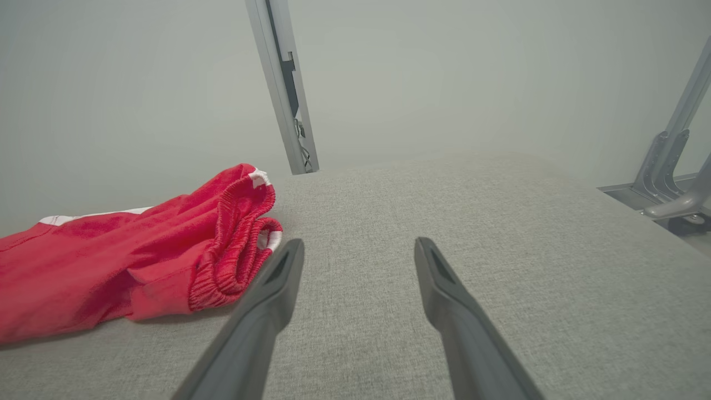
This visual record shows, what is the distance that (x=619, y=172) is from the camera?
2.525 feet

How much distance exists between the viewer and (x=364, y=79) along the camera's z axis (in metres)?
0.59

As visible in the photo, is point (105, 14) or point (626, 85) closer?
point (105, 14)

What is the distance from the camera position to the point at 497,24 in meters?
0.55

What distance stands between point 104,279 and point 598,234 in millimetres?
370

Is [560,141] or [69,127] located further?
[560,141]

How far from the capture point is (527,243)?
216mm

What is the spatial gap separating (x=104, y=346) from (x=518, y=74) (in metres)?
0.80

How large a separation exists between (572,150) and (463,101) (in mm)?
359

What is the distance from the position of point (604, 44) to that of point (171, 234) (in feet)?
2.90

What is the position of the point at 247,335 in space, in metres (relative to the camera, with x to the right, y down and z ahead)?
(-0.026, 0.028, 0.067)

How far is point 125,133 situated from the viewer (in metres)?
0.59

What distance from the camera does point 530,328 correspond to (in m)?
0.16

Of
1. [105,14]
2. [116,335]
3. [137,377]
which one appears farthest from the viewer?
[105,14]

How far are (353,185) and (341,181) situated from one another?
0.077 feet

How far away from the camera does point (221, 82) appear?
1.846 ft

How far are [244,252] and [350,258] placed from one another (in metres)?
0.08

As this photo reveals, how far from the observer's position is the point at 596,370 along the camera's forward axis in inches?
5.25

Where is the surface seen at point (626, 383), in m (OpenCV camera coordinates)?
(0.134, 0.079, 0.127)

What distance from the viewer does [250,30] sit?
0.52 m

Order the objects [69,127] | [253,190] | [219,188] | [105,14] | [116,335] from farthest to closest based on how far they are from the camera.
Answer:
[69,127] → [105,14] → [219,188] → [253,190] → [116,335]

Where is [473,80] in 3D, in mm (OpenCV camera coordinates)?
(266, -317, 606)
